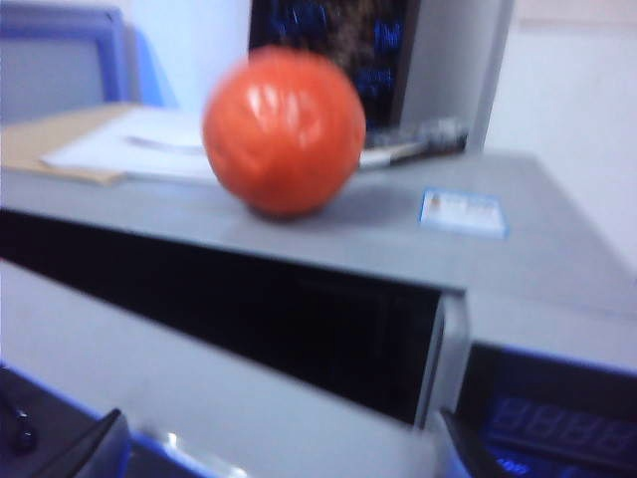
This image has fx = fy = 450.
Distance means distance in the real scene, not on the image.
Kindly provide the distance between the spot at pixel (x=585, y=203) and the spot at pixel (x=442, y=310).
About 45.4 cm.
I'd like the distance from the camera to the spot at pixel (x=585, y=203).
About 53.2 cm.
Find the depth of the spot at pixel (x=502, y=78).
About 50.5 cm.
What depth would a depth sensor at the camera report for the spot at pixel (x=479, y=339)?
About 14.7 cm.
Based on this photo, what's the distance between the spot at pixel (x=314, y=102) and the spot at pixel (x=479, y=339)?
About 11.1 cm.
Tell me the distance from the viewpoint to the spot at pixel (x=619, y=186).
About 51.7 cm.
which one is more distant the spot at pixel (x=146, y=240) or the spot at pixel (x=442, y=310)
The spot at pixel (x=146, y=240).
